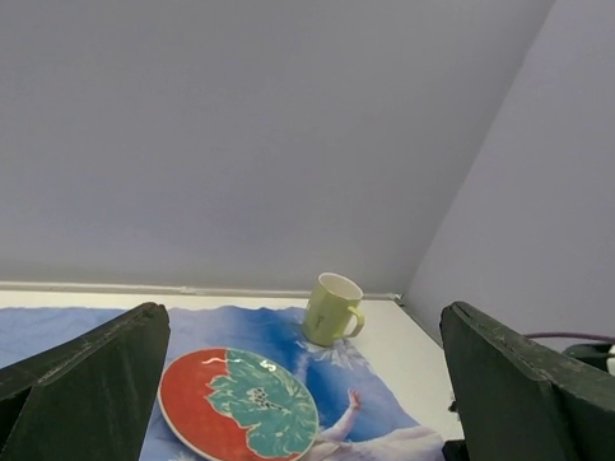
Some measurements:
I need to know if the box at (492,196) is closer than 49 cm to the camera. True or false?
not in view

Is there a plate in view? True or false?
true

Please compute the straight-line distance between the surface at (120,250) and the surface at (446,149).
about 65.9 cm

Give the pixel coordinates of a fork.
not in view

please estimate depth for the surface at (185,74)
about 71.9 cm

